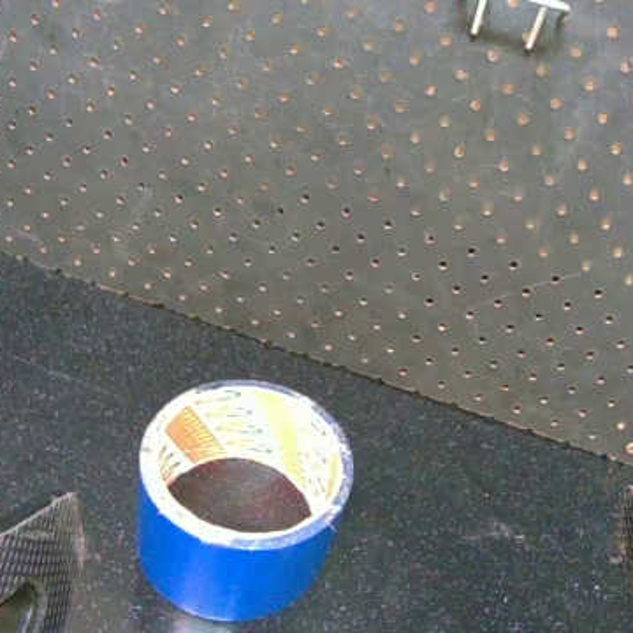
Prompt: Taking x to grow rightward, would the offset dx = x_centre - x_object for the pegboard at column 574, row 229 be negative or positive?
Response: negative

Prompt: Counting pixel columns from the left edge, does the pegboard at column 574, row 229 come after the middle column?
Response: yes

